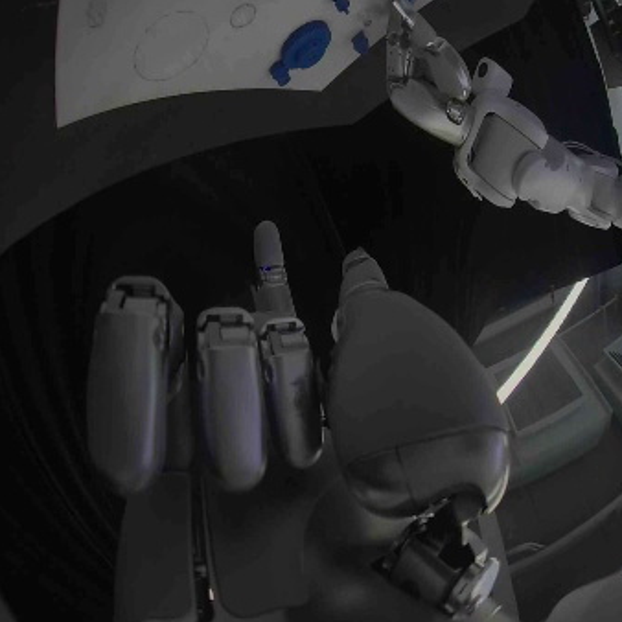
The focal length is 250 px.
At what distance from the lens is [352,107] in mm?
550

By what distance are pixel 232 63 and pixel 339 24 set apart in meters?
0.131

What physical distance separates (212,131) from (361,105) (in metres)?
0.460

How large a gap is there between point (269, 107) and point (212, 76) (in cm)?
16.3

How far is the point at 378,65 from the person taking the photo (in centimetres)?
36.7

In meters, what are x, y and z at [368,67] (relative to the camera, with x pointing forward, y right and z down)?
(0.358, 0.102, -0.360)

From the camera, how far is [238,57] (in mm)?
186

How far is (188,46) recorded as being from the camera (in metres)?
0.139

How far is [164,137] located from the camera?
236 mm

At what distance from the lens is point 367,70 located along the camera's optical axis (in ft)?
1.222

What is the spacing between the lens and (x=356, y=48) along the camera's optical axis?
0.249 meters

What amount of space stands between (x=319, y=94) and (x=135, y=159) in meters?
0.323

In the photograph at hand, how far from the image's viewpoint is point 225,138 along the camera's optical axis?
0.343 metres

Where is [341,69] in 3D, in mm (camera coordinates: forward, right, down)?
(317, 44, -310)

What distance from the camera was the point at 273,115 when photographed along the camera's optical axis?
1.195 feet

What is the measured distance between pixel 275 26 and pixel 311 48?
0.052 metres

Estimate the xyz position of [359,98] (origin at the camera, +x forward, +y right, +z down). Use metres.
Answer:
(0.507, 0.115, -0.417)
